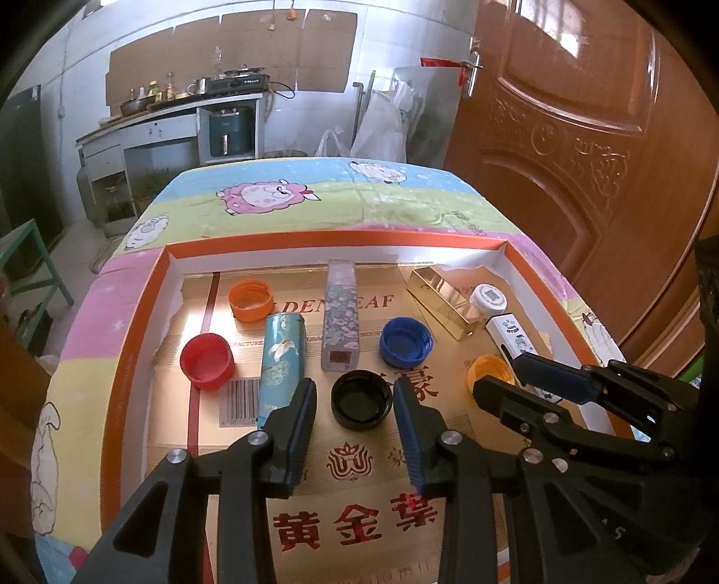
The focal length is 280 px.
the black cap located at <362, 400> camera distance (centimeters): 13.6
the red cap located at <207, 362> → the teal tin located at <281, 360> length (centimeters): 4.4
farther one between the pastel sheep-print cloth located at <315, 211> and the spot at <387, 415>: pastel sheep-print cloth located at <315, 211>
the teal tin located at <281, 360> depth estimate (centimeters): 13.6
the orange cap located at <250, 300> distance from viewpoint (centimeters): 17.5
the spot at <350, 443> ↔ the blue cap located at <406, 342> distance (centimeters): 6.8
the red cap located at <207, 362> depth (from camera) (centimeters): 13.4
